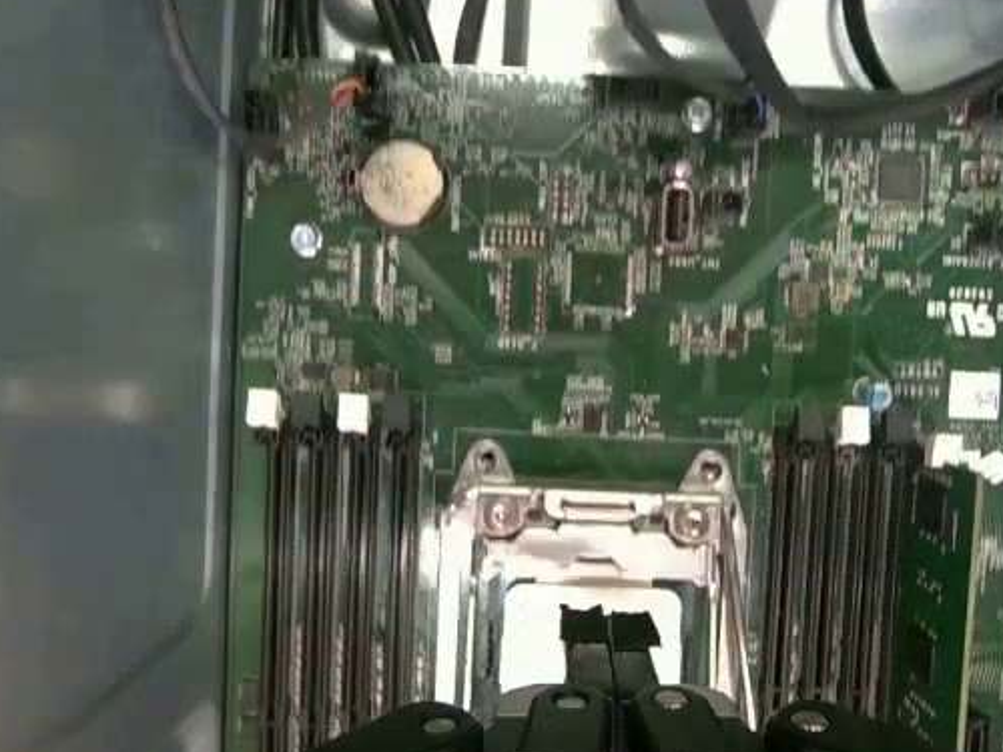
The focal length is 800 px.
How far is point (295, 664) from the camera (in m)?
0.20
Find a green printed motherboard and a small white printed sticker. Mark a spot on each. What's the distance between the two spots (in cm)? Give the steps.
Green printed motherboard: pixel (917, 339), depth ≈ 20.1 cm
Small white printed sticker: pixel (971, 390), depth ≈ 20.1 cm
Offset across the image ≈ 1.9 cm
Depth offset = 20.1 - 20.1 = 0.0 cm
Straight-line distance = sqrt(offset across the image^2 + depth offset^2) = sqrt(1.9^2 + 0.0^2) = 1.9 cm
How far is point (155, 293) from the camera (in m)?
0.16
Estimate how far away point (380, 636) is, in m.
0.20
